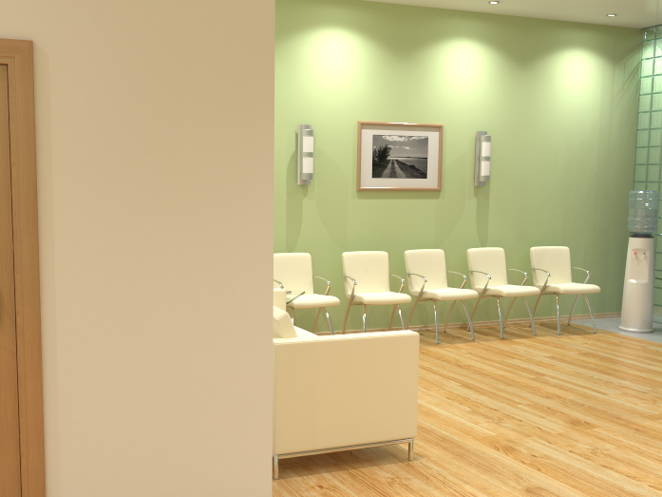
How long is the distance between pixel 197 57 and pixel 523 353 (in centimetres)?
524

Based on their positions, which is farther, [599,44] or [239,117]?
[599,44]

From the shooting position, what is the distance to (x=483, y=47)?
9109mm

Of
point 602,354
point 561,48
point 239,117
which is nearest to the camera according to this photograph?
point 239,117

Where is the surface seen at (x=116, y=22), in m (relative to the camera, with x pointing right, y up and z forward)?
(-0.88, 0.93, 3.47)

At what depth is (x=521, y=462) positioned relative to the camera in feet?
15.8

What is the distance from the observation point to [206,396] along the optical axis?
3.76 m

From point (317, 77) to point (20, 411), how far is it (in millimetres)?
5564

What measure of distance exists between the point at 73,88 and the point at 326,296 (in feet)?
15.4

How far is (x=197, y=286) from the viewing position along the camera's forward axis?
3.70 meters

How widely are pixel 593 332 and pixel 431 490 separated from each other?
5.33 metres

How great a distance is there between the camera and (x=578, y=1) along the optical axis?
852cm

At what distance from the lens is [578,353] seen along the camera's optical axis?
7932 mm

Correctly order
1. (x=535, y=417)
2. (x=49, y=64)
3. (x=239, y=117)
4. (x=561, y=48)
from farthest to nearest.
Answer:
(x=561, y=48)
(x=535, y=417)
(x=239, y=117)
(x=49, y=64)

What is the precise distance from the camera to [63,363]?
11.4ft

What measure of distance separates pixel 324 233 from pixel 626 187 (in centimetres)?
394

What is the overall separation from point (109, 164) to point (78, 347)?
0.78 m

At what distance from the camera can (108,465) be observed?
11.8 ft

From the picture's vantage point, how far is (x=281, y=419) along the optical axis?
4397 mm

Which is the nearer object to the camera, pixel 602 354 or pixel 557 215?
pixel 602 354

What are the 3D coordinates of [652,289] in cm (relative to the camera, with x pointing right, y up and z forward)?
(344, -44, 917)

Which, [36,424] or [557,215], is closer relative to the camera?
[36,424]

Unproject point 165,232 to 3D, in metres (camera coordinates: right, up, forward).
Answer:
(-0.72, 0.07, 3.62)
